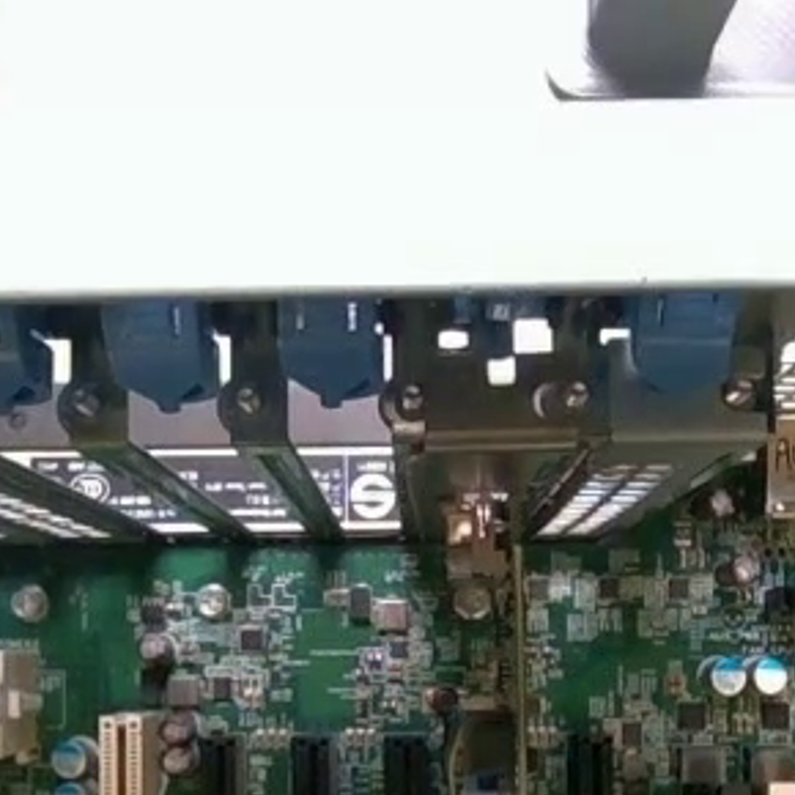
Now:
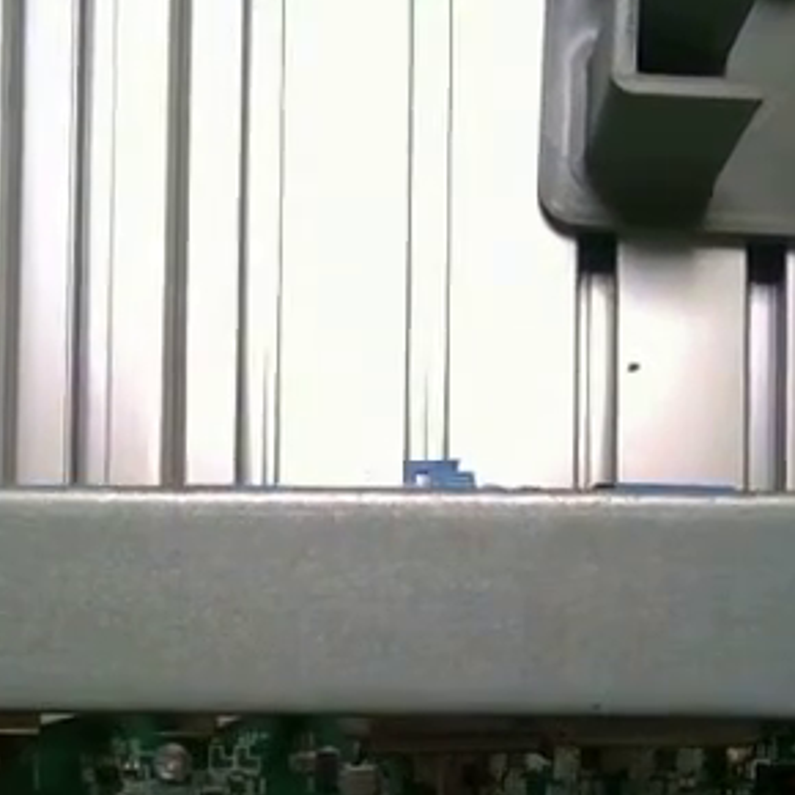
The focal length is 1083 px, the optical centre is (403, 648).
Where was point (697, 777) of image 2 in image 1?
[709, 604]
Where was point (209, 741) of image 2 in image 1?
[248, 581]
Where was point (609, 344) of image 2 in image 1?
hidden
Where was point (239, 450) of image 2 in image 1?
hidden
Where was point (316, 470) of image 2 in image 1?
hidden
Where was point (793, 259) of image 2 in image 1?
hidden
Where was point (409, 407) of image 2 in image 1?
hidden
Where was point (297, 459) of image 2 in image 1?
hidden
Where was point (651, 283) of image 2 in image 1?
hidden
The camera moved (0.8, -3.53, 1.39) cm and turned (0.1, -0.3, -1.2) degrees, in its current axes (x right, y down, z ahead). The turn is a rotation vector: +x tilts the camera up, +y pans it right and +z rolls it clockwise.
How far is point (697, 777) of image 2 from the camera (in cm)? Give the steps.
In image 1: (709, 604)
Lens distortion: small
Without the rotation = (709, 604) rotated by (-0.1, 0.3, 1.2) degrees = (716, 612)
Shift in y = 612 − 777 = -165 px
Pixels from centre = 612 − 648 = -36 px
Depth = (focal length × move down − pixels from centre × move ahead) / shift = (1083 × (-3.53) − (-36) × 1.39) / (-165) = (-3822.99 − (-50.04)) / (-165) = -3772.95 / (-165) = 22.9 cm
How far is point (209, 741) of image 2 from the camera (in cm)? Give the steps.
In image 1: (248, 581)
Lens distortion: small
Without the rotation = (248, 581) rotated by (-0.1, 0.3, 1.2) degrees = (255, 580)
Shift in y = 580 − 741 = -161 px
Pixels from centre = 580 − 648 = -68 px
Depth = (focal length × move down − pixels from centre × move ahead) / shift = (1083 × (-3.53) − (-68) × 1.39) / (-161) = (-3822.99 − (-94.52)) / (-161) = -3728.47 / (-161) = 23.2 cm
